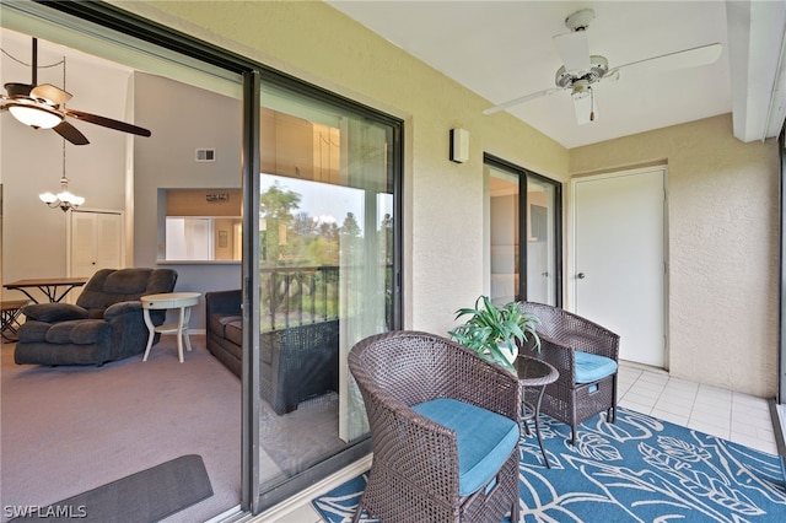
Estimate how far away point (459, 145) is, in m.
2.455
